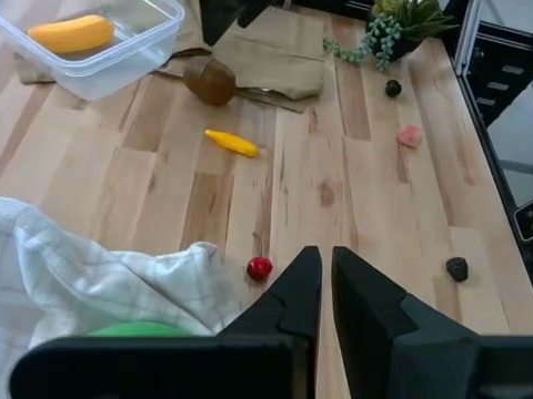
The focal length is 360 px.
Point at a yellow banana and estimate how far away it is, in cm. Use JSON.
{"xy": [72, 32], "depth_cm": 42.6}
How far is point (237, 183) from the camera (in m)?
0.41
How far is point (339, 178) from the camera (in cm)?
44.5
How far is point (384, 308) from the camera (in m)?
0.07
